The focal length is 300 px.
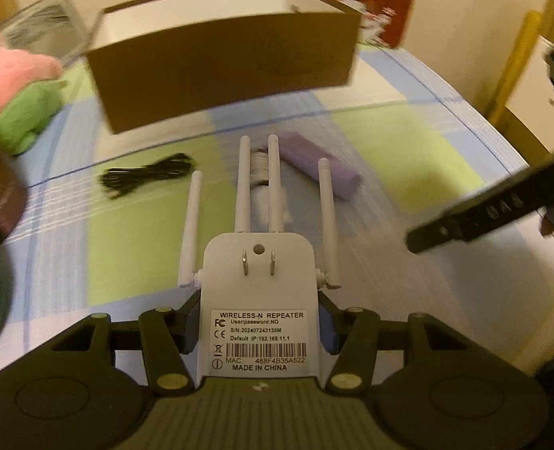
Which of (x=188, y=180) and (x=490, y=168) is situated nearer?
(x=188, y=180)

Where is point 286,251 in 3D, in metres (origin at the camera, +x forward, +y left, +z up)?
(0.144, -0.005, -0.013)

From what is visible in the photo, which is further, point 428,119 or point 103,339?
point 428,119

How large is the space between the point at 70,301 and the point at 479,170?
1.556 feet

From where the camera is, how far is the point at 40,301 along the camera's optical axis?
7.68 inches

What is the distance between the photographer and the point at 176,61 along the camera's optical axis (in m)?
0.275

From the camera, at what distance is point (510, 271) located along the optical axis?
0.777 ft

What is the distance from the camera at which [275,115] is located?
0.346 metres

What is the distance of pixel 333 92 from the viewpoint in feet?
1.267

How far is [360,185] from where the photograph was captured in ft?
0.945

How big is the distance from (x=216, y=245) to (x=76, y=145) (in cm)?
30.3

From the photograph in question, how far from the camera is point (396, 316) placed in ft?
0.696

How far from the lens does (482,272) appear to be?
0.236 metres

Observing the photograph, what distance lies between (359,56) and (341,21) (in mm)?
192

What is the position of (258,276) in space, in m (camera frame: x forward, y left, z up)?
(0.136, 0.008, -0.024)

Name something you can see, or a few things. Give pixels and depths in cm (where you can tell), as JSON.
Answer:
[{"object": "white wireless repeater", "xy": [258, 286], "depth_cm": 13.4}, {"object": "brown cardboard box", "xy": [224, 63], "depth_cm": 30.2}, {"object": "black cable", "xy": [145, 177]}]

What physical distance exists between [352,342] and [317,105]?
34.4 centimetres

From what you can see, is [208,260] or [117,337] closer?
[117,337]
